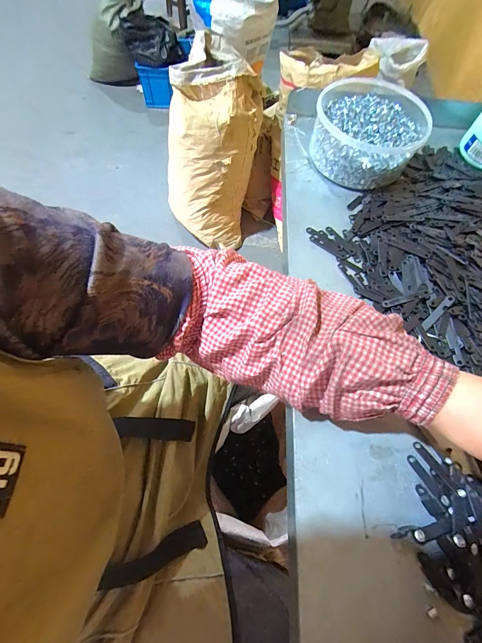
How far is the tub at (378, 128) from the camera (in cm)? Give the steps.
Opposite edges: (311, 134), (430, 134)
True size ≈ 17.0 cm
Size in pixels = 430 - 311 = 119 px
Focal length ≈ 300 px
Depth = focal length × true size / size in pixels = 300 × 17.0 / 119 = 42.9 cm
